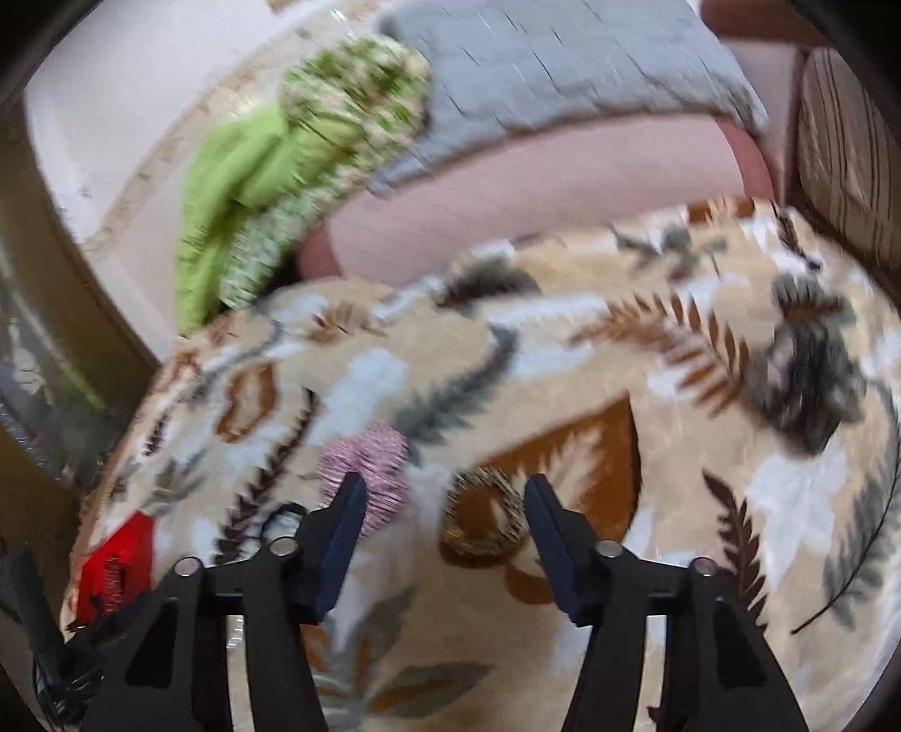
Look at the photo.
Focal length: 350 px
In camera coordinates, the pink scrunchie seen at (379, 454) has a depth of 247 millimeters.
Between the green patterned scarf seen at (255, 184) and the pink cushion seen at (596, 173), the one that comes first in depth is the pink cushion.
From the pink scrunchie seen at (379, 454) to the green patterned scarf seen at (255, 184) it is 503 millimeters.
